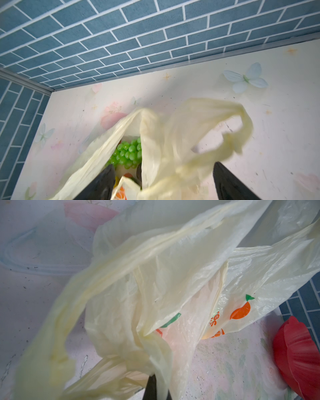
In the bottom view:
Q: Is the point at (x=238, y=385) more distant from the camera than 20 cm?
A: Yes
